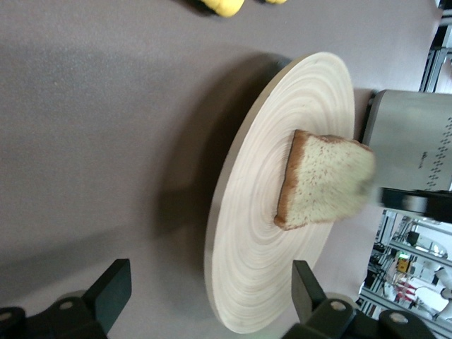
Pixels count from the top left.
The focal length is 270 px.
Relative to the camera, the slice at 330,169 sits at a depth of 33.6 cm.
The horizontal and vertical correction to target the slice at 330,169 is 13.5 cm to the right and 5.0 cm up.
